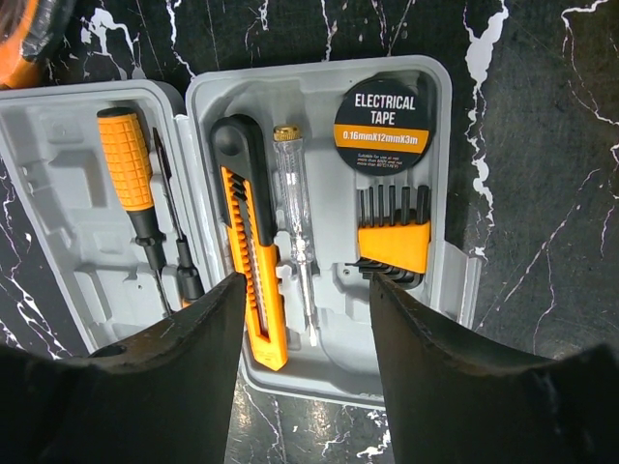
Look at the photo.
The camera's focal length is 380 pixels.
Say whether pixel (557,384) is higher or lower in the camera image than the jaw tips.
Lower
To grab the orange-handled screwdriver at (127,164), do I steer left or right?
Left
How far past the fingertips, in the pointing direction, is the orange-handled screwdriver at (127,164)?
8.0 cm
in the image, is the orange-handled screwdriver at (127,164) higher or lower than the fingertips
Higher
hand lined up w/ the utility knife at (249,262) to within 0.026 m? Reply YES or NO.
NO
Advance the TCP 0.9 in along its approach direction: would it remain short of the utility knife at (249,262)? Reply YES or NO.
YES
